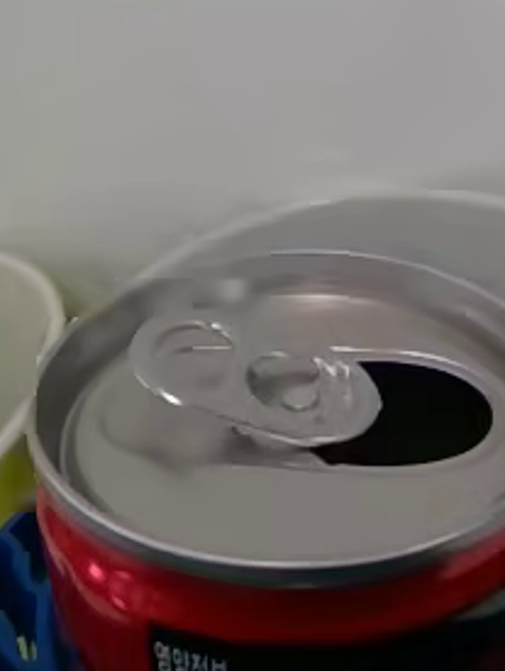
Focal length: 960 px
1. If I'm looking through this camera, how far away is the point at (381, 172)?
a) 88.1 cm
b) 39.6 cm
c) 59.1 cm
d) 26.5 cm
b
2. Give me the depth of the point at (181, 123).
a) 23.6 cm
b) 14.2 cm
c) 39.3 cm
c
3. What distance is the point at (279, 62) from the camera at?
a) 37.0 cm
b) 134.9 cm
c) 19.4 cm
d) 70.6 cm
a
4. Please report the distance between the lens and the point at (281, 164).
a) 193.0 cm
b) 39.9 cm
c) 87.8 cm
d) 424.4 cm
b
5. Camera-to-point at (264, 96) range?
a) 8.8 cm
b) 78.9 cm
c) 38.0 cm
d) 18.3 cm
c
